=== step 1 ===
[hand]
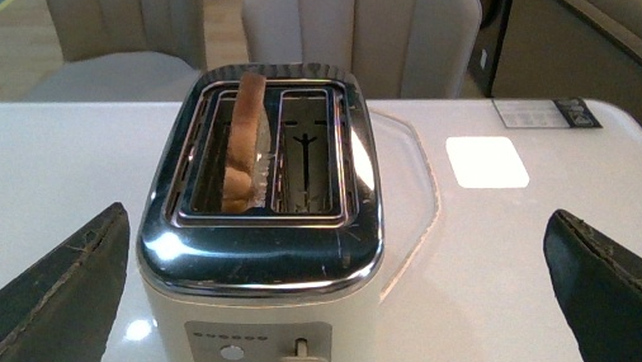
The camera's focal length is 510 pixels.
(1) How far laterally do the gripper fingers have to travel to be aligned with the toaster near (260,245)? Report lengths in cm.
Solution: 2.8 cm left
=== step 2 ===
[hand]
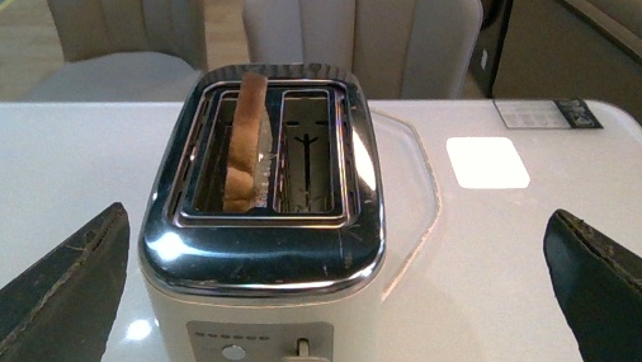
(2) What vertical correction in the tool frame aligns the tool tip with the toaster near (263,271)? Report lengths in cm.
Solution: 14.6 cm down
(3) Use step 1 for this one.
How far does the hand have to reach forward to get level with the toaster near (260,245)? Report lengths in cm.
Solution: around 13.7 cm
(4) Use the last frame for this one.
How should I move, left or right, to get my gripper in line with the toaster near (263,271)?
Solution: left
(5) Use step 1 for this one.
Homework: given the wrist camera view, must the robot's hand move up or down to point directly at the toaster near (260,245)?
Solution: down
